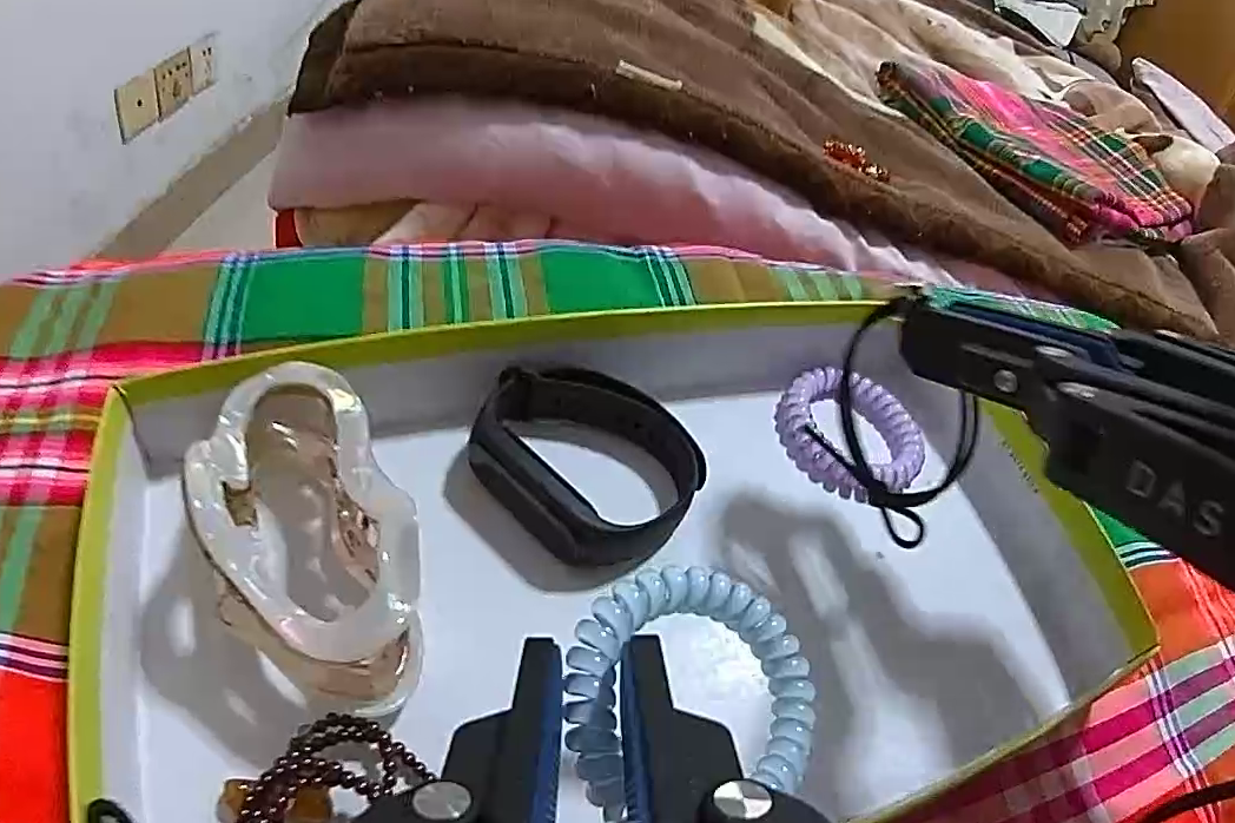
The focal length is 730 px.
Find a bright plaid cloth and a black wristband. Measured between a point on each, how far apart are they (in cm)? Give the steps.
Bright plaid cloth: at (1084, 179), depth ≈ 49.7 cm
Black wristband: at (581, 397), depth ≈ 21.6 cm
Difference across the image ≈ 50.7 cm
Depth difference = 49.7 - 21.6 = 28.1 cm
Total distance = sqrt(difference across the image^2 + depth difference^2) = sqrt(50.7^2 + 28.1^2) = 58.0 cm
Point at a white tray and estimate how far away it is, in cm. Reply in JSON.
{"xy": [948, 652], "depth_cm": 19.2}
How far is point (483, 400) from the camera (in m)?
0.214
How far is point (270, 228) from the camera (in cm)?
109.0
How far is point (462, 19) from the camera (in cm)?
38.3
